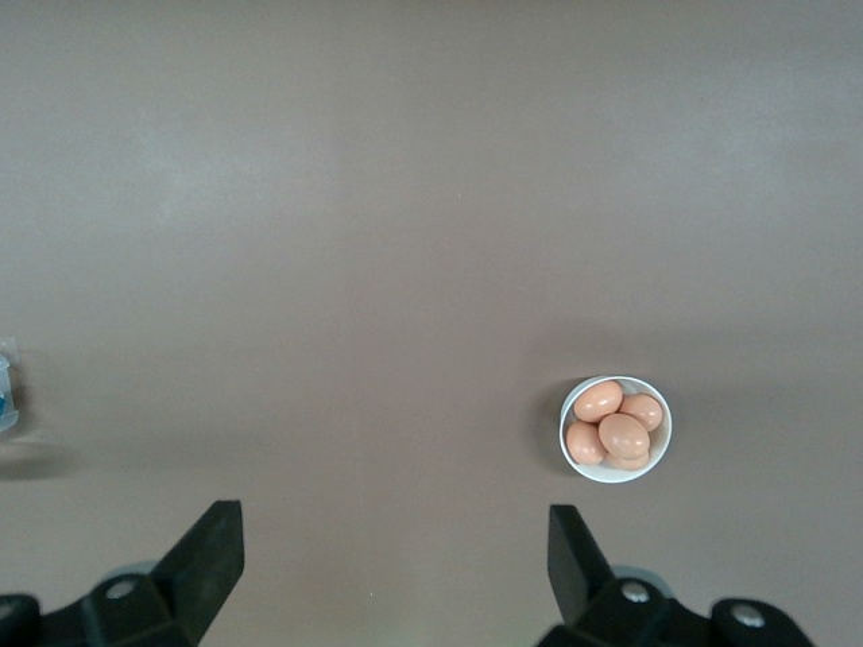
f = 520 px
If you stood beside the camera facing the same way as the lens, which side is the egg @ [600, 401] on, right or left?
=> Right.
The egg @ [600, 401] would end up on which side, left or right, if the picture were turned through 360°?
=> Right.
